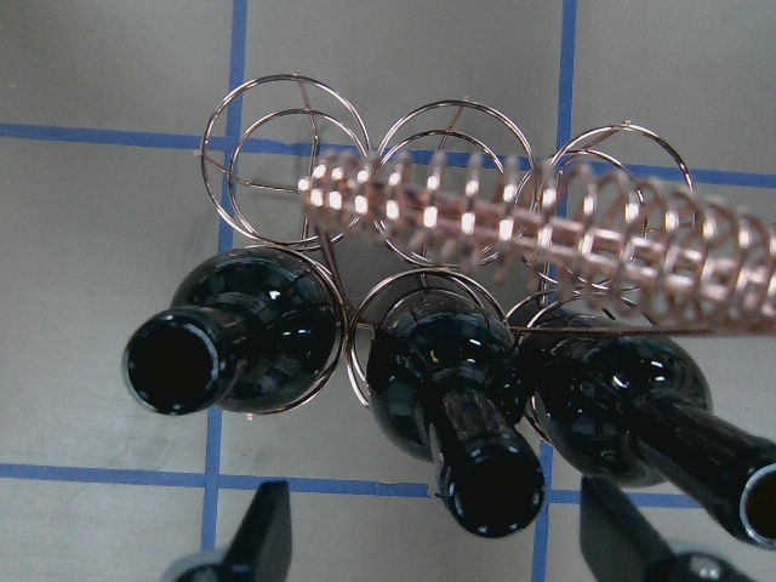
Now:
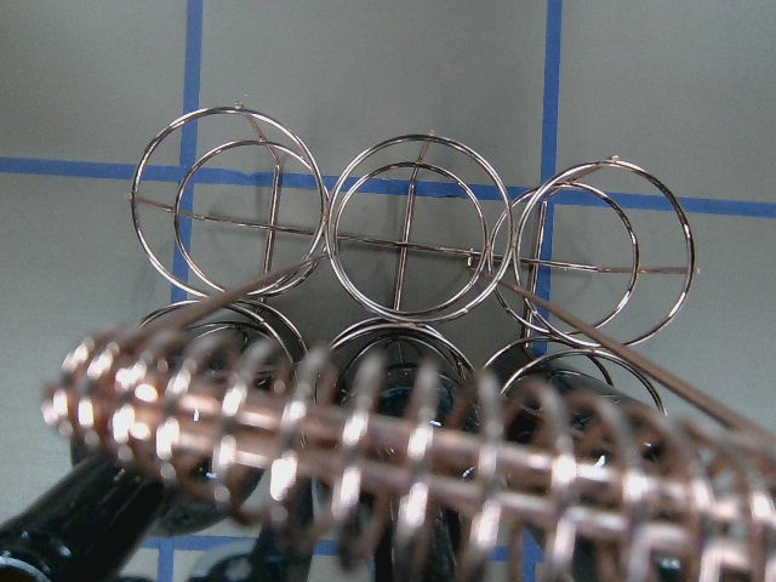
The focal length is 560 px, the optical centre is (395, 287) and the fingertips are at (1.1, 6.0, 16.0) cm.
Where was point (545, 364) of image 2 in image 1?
[559, 310]
